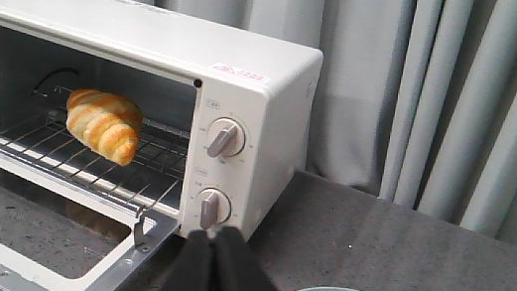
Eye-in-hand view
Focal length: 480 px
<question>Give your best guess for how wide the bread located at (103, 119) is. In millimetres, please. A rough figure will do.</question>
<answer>86 mm.</answer>
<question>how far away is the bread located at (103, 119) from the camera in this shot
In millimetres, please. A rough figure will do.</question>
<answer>530 mm.</answer>
